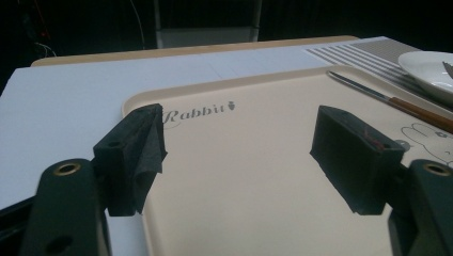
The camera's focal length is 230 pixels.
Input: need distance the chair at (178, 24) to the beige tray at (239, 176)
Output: ~162.8cm
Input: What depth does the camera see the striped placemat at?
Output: ~48.8cm
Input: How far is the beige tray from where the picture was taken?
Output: ~20.4cm
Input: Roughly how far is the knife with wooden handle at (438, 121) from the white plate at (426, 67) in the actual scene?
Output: ~17.9cm
